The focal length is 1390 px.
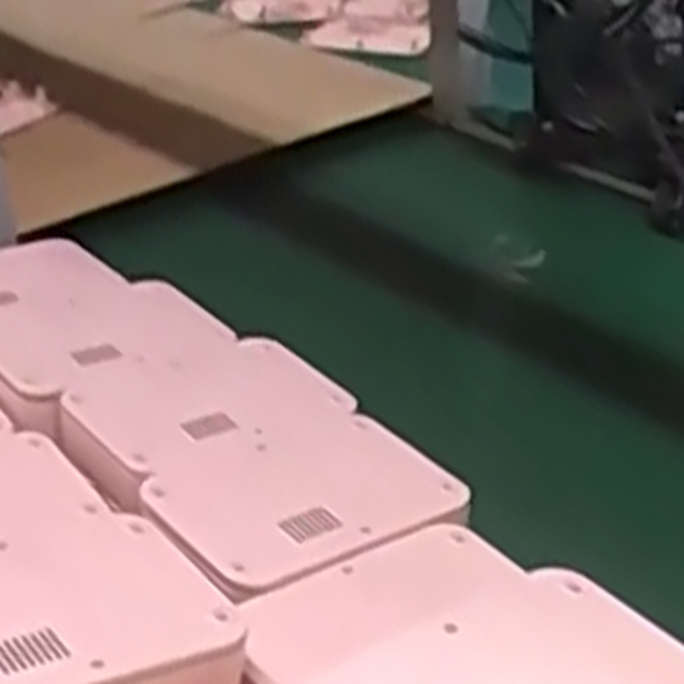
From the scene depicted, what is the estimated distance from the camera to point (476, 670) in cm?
43.8

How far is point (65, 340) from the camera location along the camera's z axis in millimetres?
735

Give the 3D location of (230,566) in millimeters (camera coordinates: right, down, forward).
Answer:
(-46, 92, 571)

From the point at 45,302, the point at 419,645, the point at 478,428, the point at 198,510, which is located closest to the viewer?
the point at 419,645

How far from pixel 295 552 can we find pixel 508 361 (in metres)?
0.563

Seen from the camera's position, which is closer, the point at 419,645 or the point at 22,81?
the point at 419,645

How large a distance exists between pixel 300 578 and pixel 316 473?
7.2 cm

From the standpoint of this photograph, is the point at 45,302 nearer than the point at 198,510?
No

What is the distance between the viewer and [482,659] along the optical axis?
44.3 cm

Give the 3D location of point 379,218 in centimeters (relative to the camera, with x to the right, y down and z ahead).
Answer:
(2.9, -9.4, 105.2)

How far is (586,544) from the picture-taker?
1.170 metres

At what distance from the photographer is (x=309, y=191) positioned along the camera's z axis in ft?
3.316

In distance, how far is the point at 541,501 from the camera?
1152 millimetres

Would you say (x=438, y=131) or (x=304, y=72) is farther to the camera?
(x=304, y=72)

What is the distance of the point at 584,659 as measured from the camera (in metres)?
0.445

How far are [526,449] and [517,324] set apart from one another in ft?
0.355

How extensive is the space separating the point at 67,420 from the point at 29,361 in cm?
3.9

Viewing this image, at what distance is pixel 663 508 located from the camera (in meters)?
1.166

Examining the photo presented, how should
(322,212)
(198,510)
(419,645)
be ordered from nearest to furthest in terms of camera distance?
(419,645) < (198,510) < (322,212)

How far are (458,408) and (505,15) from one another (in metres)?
0.324

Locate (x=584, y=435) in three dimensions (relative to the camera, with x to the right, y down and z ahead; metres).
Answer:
(0.201, 0.078, 1.144)

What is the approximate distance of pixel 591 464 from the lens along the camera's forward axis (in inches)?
45.28

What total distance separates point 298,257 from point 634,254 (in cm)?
27.0
